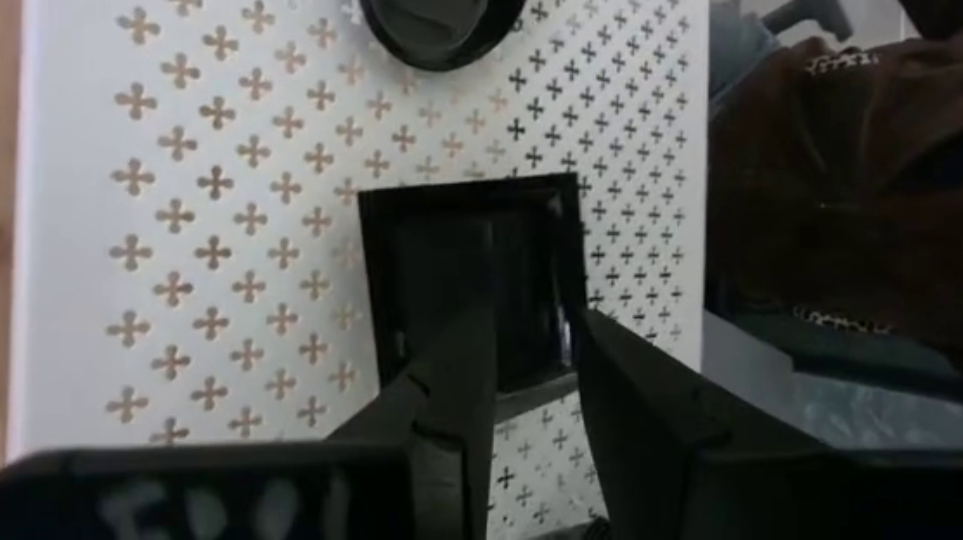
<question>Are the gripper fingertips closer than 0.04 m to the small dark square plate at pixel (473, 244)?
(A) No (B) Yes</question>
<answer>A</answer>
